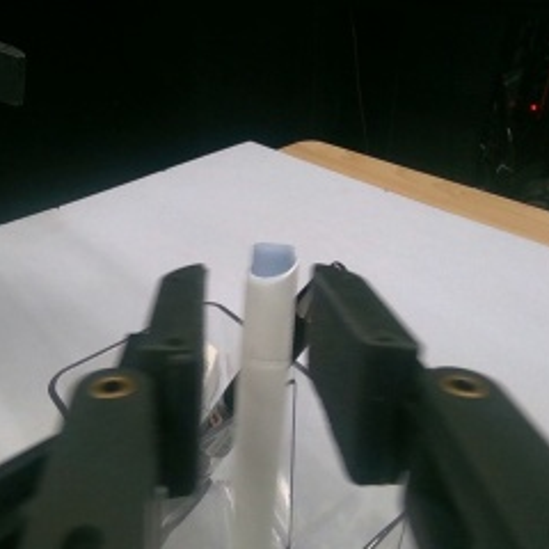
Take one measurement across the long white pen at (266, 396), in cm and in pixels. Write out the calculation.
Physical size: about 1.1 cm
Endpoints: (236, 394), (284, 398)
Apparent size = sqrt((284 - 236)^2 + (398 - 394)^2) = 48 px
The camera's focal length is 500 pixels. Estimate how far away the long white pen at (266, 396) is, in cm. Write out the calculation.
Distance from the camera = focal length * physical size / apparent size = 500 * 1.1 / 48 = 11.5 cm
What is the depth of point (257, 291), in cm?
10.5
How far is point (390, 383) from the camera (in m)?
0.072
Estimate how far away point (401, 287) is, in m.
0.338
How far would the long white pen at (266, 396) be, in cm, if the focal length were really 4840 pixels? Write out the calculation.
Distance from the camera = focal length * physical size / apparent size = 4840 * 1.1 / 48 = 110.9 cm
